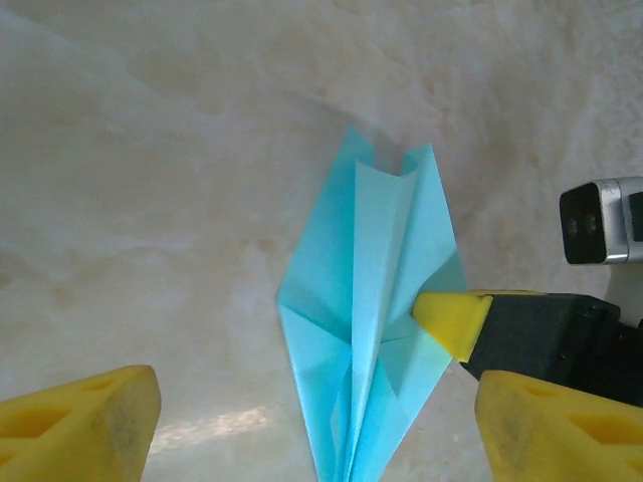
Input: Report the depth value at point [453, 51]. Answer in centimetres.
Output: Maybe 24.7 centimetres.
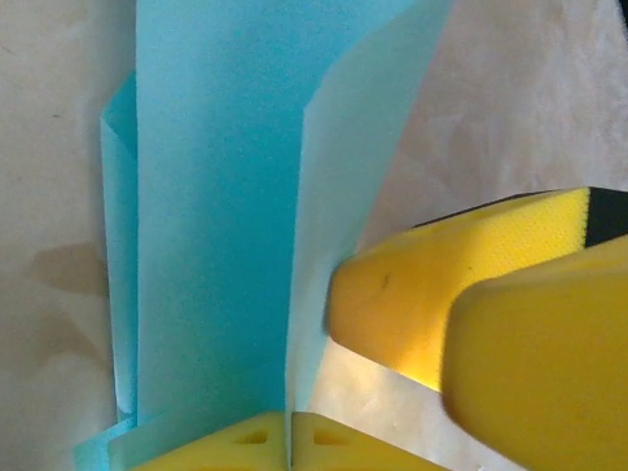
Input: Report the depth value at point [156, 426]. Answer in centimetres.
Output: Maybe 7.9 centimetres.
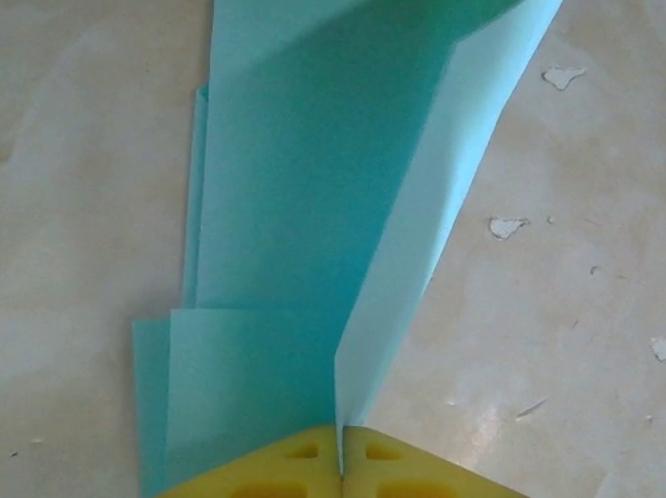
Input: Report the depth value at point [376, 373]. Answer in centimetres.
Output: Maybe 10.5 centimetres.
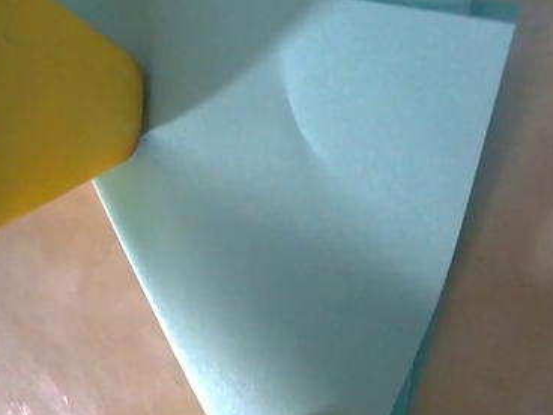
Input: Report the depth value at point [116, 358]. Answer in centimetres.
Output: Maybe 11.1 centimetres.
